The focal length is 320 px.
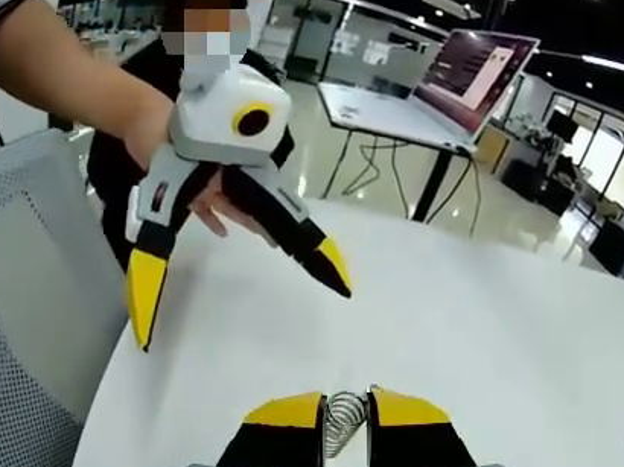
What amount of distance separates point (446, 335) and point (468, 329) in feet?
0.128

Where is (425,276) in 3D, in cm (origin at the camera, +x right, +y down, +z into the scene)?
(15.3, 5.7, 41.5)

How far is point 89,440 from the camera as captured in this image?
5.91 inches

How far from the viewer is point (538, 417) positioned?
234 mm

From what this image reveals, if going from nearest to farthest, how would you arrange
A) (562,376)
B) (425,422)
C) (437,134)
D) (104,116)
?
(425,422)
(104,116)
(562,376)
(437,134)

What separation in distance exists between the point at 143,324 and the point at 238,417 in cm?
11.6

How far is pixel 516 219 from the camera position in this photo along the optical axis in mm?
3304

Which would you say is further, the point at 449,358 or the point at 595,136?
the point at 595,136

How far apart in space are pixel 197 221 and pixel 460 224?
9.206ft

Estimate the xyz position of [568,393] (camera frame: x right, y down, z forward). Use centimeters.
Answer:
(31.3, 19.3, 26.6)

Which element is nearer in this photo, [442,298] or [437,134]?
[442,298]

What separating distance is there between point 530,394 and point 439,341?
0.130 metres

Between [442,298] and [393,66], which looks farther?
[393,66]

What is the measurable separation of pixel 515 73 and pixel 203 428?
0.635m

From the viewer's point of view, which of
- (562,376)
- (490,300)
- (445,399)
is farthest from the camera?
(490,300)

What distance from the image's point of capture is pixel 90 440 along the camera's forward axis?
5.92 inches

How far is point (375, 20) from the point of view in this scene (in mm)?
4646

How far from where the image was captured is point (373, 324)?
318 mm

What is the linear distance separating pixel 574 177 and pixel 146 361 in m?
5.729

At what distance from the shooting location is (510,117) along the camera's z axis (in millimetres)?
4587

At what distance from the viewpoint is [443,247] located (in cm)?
50.1

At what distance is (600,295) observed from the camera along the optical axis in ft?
1.680

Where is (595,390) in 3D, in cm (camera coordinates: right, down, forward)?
(38.4, 20.8, 27.1)
